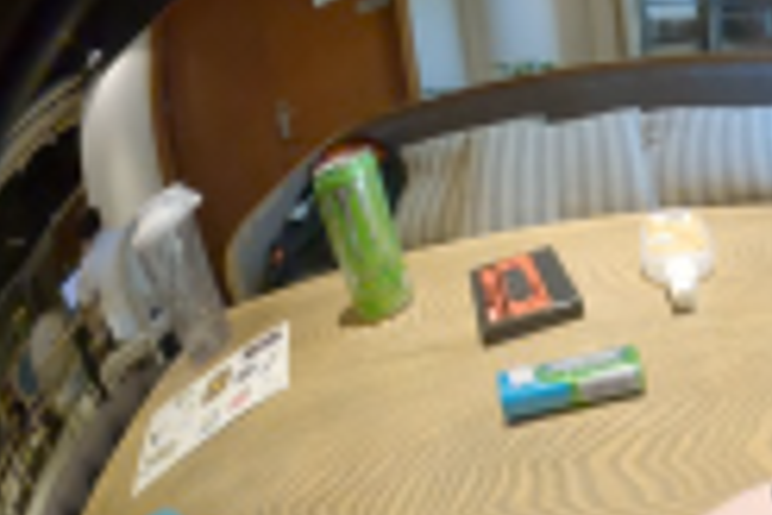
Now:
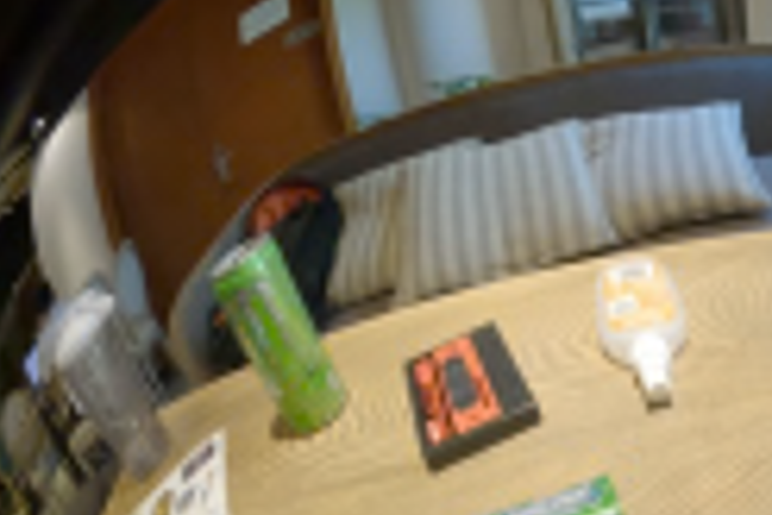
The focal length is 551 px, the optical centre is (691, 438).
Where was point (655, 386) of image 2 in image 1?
[681, 292]
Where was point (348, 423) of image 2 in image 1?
[412, 315]
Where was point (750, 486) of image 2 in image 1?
[749, 369]
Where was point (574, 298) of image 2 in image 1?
[621, 236]
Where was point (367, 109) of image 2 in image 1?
[434, 82]
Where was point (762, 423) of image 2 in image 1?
[766, 330]
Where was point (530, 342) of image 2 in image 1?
[580, 264]
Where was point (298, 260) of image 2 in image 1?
hidden
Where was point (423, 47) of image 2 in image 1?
[493, 28]
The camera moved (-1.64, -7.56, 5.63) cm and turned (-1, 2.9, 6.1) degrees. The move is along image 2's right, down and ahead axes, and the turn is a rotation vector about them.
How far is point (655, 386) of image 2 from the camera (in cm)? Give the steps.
Match in image 1: (681, 292)
Lens distortion: small
With the camera's turn undone = (681, 292) rotated by (1, -2.9, -6.1) degrees = (637, 285)
Parallax in y = 285 − 386 = -101 px
Pixels from centre = 285 − 438 = -153 px
Depth = (focal length × move down − pixels from centre × move ahead) / parallax = (551 × (-7.56) − (-153) × 5.63) / (-101) = (-4165.56 − (-861.39)) / (-101) = -3304.17 / (-101) = 32.7 cm
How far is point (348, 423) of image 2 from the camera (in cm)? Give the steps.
Match in image 1: (412, 315)
Lens distortion: too large to triangulate
Depth ≈ 35.4 cm
